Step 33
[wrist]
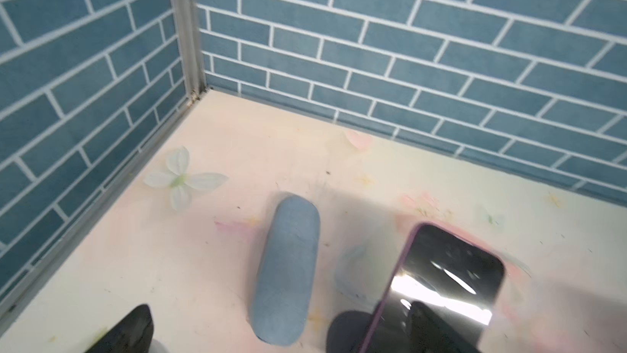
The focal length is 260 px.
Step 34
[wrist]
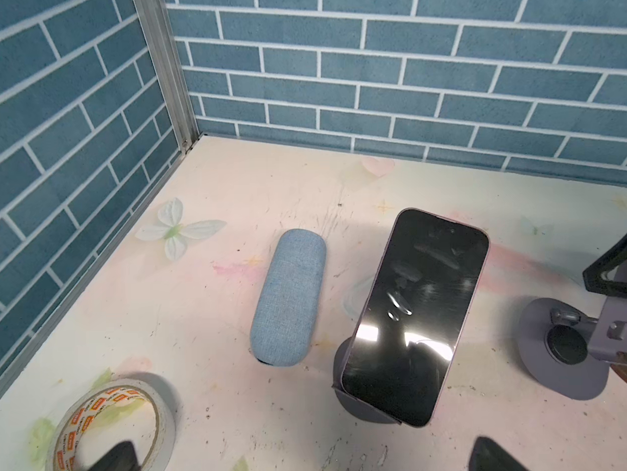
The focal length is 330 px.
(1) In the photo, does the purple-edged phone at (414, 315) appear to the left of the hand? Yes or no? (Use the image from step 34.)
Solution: no
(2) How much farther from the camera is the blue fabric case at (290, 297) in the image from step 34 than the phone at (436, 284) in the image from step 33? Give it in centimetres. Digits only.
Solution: 13.9
